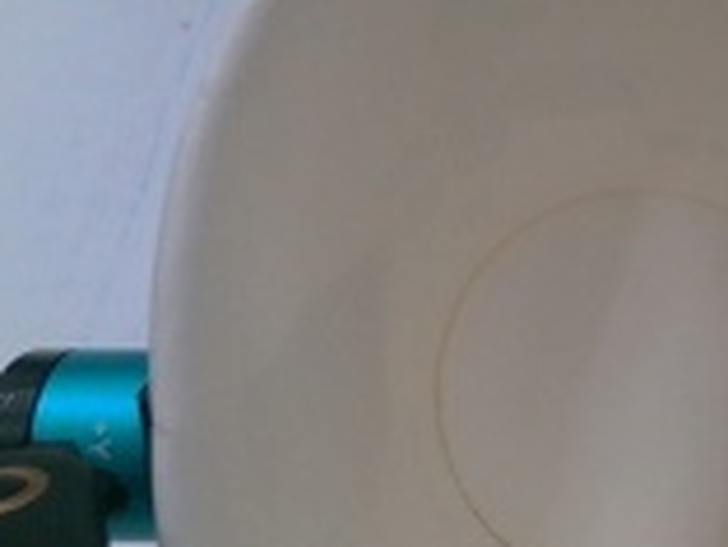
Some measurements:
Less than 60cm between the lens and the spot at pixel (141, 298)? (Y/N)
Y

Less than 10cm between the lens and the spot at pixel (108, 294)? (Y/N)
N

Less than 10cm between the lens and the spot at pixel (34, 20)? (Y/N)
N

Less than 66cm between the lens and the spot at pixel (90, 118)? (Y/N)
Y

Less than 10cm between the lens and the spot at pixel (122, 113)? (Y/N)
N

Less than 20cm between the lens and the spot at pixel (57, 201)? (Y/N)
N

